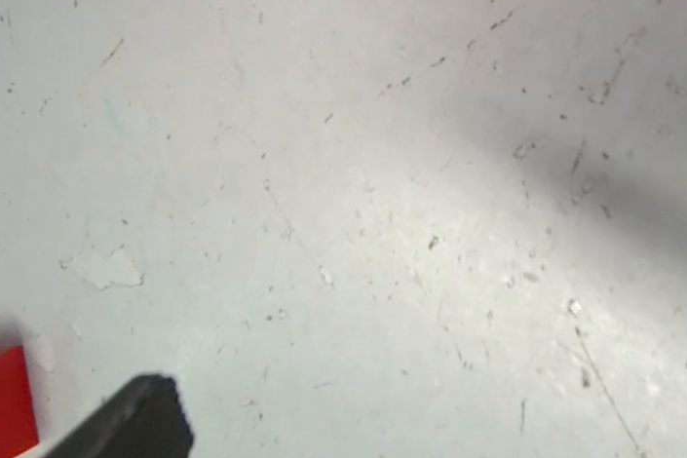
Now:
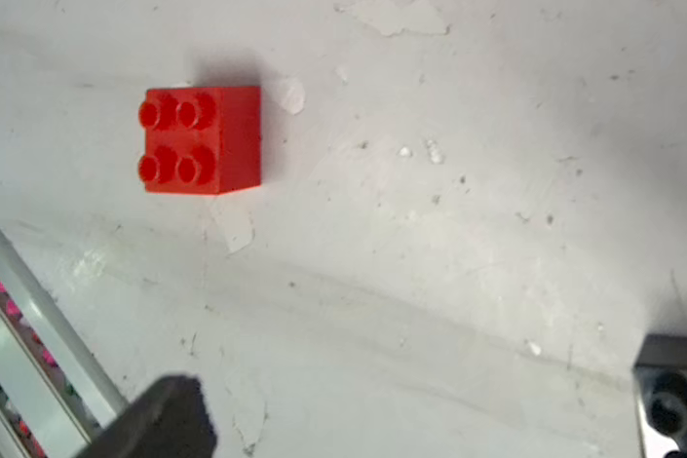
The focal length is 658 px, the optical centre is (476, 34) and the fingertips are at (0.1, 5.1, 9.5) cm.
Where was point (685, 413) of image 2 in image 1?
out of view
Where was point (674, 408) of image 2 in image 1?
out of view
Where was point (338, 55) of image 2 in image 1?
[70, 310]
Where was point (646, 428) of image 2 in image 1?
out of view
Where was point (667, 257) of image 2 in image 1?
out of view
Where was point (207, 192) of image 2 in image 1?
out of view
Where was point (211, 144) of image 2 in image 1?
out of view
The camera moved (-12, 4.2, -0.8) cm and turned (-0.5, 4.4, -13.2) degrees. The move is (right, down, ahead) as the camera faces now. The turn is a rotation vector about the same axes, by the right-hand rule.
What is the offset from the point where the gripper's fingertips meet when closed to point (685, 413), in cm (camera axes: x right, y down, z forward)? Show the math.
Same point in image 1: out of view, so can't triangulate
Depth by eye ≈ 14.4 cm
Right of the camera ≈ 4.6 cm
Down from the camera ≈ 7.8 cm
From the fingertips = (right, down, depth) − fingertips = (4.6, 7.8, 14.4) − (0.1, 5.1, 9.5) = (4.5, 2.7, 4.9) cm
Between the fingers? no
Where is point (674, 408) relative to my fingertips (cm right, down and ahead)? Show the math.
Same point in image 1: out of view, so can't triangulate
Depth by eye ≈ 14.7 cm
Right of the camera ≈ 4.4 cm
Down from the camera ≈ 7.8 cm
From the fingertips = (right, down, depth) − fingertips = (4.4, 7.8, 14.7) − (0.1, 5.1, 9.5) = (4.3, 2.7, 5.2) cm
Between the fingers? no
